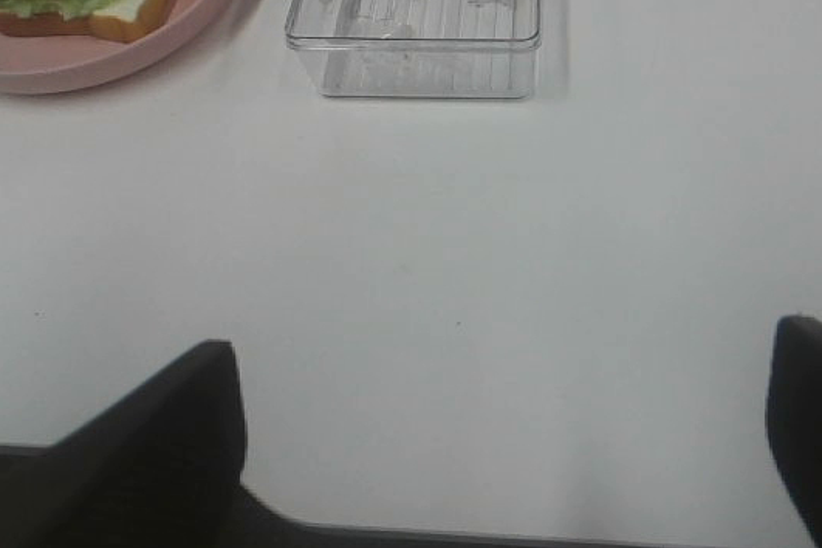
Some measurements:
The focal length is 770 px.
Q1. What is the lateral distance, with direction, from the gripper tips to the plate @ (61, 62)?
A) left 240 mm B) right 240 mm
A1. A

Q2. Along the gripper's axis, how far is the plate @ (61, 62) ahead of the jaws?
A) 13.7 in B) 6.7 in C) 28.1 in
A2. A

